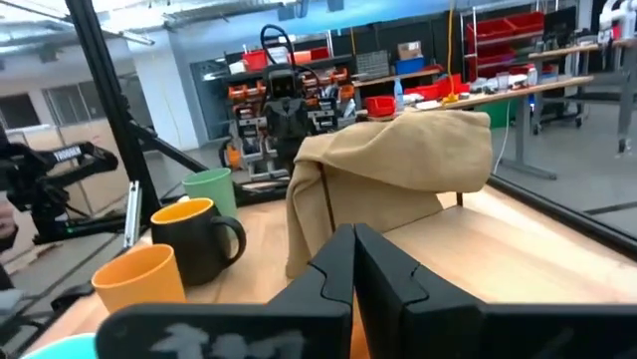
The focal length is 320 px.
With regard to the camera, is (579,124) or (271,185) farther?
(579,124)

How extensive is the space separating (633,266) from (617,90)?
352.0cm

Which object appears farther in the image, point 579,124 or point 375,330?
point 579,124

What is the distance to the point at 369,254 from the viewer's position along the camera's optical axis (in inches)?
3.13

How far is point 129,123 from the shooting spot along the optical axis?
67.3 cm

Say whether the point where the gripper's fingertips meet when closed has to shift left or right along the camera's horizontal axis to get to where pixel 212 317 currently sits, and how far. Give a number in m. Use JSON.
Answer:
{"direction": "left", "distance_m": 0.022}

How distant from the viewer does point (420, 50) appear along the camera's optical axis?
4355 mm

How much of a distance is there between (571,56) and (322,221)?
4.096 meters

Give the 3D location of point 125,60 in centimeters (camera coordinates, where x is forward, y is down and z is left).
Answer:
(493.5, -187.0, 302.8)

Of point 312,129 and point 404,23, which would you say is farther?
point 404,23

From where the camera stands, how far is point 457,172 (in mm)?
398

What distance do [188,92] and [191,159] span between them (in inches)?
202.76

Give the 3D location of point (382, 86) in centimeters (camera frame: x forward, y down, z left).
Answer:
(421.5, -124.1, -82.3)

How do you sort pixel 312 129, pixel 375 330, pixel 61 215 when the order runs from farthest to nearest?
pixel 61 215 → pixel 312 129 → pixel 375 330

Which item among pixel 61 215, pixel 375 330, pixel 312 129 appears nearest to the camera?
pixel 375 330

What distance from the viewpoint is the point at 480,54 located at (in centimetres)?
419.9

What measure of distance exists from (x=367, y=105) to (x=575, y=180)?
1.686 metres

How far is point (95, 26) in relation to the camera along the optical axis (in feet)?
2.037

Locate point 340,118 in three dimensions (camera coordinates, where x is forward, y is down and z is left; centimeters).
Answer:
(219.4, -42.6, -14.1)

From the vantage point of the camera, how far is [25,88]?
435.3cm

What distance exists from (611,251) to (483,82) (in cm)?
260.7

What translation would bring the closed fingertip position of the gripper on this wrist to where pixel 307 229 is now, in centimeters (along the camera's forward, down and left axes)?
(27.7, 4.1, 2.6)

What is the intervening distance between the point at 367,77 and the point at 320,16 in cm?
119.9

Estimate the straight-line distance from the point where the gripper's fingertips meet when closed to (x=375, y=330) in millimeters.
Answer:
37

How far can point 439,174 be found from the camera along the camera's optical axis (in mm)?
390

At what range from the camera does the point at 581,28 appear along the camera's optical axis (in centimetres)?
336.2

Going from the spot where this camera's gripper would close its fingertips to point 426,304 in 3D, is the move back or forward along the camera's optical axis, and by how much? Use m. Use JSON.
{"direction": "back", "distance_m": 0.054}
